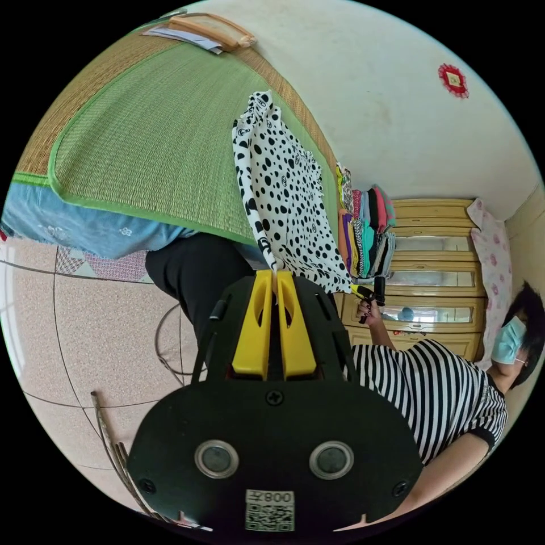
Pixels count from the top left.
Prompt: From the camera's viewpoint, is the surface at (305, 399) closer in than the surface at (401, 287)? Answer yes or no.
Response: Yes

Prompt: how far away is the surface at (353, 204) from the camera in this shot
Report lengths in meters. Reply in plain English.
Response: Somewhere near 1.42 m.

Prompt: How far is the surface at (337, 227) from where the picture was taken? Report lengths in meters. Reply in plain English.
Response: 1.10 m.

Prompt: Is the gap between the camera and the surface at (330, 207) smaller than 1.7 m? Answer yes or no.
Response: Yes

Prompt: I'd like the distance from the camera to the surface at (337, 157). Report lengths in meters. Reply in plain English.
Response: Roughly 1.24 m.

Prompt: What's the straight distance from the surface at (353, 204) over to the surface at (337, 227)? Report lengths in meters. Reply in plain English.
Response: Looks like 0.59 m.

Prompt: Find the depth of the surface at (379, 208). Report lengths in meters. Reply in plain English.
Response: Roughly 1.39 m.

Prompt: Not the pixel distance, the real one: how far is the surface at (379, 208) from the surface at (305, 399)? Report lengths in meters. Reply in plain English.
Response: My estimate is 1.90 m.

